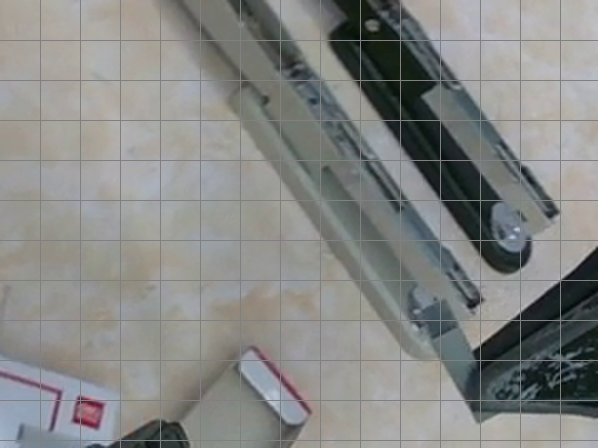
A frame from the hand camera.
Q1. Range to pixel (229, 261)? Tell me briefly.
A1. About 38.9 cm.

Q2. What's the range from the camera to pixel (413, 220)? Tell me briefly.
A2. Approximately 41.9 cm.

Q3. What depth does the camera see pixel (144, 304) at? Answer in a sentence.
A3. I'd estimate 36.0 cm.

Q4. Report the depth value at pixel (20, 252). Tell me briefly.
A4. Looks like 34.0 cm.

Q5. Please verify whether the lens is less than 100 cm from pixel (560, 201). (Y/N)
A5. Y.

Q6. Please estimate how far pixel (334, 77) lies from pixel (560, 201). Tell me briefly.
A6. About 17.2 cm.

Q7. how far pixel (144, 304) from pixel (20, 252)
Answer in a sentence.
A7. It's about 4.8 cm.

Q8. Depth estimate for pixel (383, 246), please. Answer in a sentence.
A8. It's 43.0 cm away.

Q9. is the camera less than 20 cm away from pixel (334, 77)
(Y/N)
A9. N.

